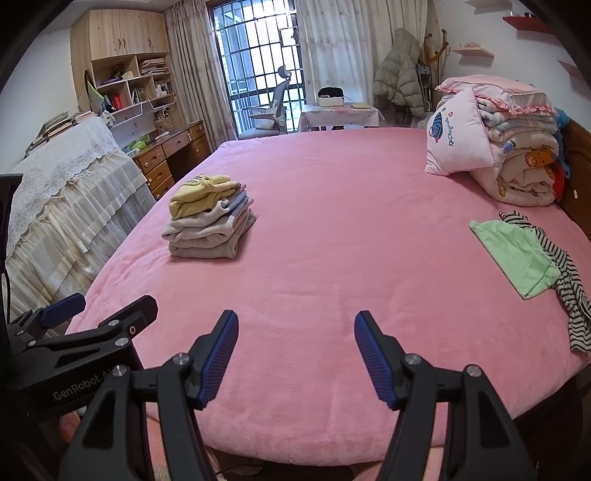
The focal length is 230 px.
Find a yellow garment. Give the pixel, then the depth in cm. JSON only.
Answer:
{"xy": [201, 194], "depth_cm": 58.7}

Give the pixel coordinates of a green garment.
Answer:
(517, 252)

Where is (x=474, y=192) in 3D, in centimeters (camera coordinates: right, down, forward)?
(73.5, -25.3, 68.8)

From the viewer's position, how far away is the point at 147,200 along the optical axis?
137.8 centimetres

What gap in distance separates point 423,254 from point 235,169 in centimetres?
94.4

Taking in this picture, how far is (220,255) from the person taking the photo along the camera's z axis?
583 millimetres

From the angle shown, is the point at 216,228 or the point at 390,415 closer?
the point at 390,415

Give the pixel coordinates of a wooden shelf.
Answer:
(122, 74)

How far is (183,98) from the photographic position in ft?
6.348

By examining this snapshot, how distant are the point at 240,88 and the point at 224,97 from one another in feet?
0.919

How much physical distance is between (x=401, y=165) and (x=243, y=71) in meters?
2.328

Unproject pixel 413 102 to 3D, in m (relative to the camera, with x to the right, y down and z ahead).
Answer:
(1.053, -1.370, 1.489)

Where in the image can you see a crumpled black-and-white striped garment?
(571, 292)

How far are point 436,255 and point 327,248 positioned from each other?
287 millimetres

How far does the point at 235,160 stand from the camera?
117.9 centimetres

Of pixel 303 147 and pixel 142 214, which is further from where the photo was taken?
pixel 142 214

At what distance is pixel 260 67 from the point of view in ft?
6.278

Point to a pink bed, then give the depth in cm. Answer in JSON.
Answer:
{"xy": [332, 229], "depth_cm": 61.2}

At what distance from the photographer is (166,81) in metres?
1.733

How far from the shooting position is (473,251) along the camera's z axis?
48.3 cm

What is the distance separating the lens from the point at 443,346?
325mm

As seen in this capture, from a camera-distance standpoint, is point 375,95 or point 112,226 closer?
point 112,226

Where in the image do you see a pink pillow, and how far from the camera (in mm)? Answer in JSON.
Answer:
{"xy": [458, 141], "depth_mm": 619}
